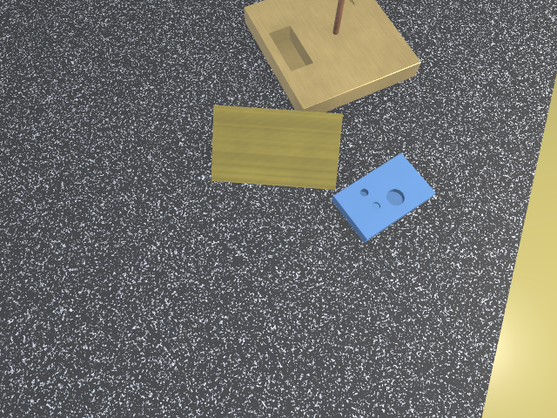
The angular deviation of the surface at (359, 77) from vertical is 90 deg.
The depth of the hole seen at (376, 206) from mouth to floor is 3 mm.
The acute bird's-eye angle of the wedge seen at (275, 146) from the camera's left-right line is 4 deg.
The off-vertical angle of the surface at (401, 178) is 90 deg.
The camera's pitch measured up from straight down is 21 deg.
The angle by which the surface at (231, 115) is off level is 33 deg.
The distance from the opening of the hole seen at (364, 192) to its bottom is 8 mm.
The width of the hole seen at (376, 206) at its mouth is 9 mm.
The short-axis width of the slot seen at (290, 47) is 30 mm.
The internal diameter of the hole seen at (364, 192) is 9 mm.
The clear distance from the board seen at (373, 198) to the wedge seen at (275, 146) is 8 mm.
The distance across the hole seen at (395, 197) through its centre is 20 mm.
